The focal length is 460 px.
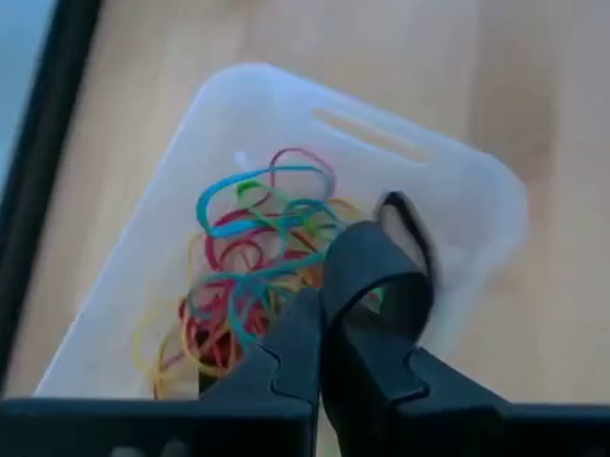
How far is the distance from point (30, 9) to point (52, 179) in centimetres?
13.9

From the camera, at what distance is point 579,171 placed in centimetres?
25.0

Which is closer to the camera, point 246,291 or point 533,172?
point 246,291

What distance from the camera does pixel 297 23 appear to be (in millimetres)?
281

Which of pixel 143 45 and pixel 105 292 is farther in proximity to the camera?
pixel 143 45

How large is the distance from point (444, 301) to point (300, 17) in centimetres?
18.9

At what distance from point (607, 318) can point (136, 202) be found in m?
0.26

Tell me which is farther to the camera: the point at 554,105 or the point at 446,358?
the point at 554,105

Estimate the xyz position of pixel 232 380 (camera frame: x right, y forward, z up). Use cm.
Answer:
(-1.0, 6.3, -2.1)

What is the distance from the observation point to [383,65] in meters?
0.27

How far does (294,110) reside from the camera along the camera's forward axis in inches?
10.65

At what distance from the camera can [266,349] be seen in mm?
74

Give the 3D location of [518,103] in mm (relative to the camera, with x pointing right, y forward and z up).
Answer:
(119, 260, 70)

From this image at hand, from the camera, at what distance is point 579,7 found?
0.27m

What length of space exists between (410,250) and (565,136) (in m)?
0.11

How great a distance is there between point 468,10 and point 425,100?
0.06m

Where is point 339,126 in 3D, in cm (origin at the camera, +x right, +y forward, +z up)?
(1.9, 26.6, 5.9)

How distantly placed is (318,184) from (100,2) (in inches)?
7.66

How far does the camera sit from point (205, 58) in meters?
0.28

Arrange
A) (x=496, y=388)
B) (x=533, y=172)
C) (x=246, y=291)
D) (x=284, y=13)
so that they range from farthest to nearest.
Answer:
(x=284, y=13), (x=533, y=172), (x=246, y=291), (x=496, y=388)

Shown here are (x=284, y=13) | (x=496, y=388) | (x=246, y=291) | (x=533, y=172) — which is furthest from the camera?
(x=284, y=13)

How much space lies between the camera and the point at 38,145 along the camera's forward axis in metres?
0.27

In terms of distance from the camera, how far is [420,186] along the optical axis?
256 millimetres
